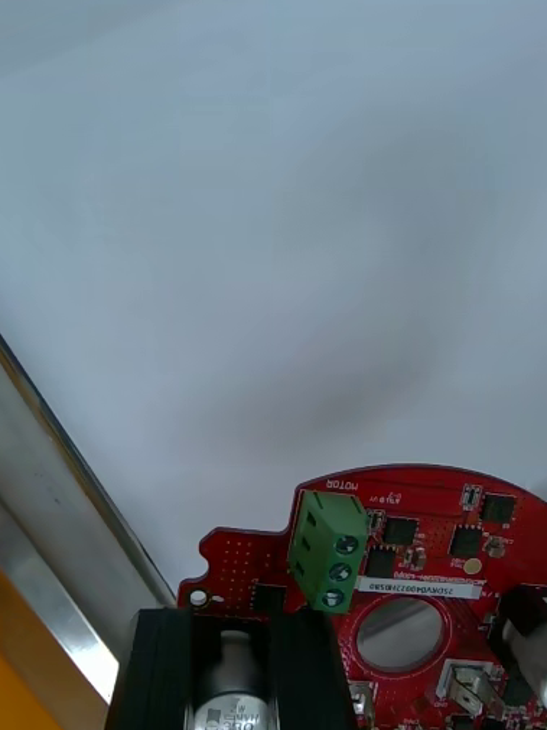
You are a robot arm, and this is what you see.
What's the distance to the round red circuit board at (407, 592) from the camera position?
5 inches

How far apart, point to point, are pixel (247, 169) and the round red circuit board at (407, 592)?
4 inches

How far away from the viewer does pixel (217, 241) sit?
6 inches

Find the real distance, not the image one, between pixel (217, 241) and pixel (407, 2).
3 inches

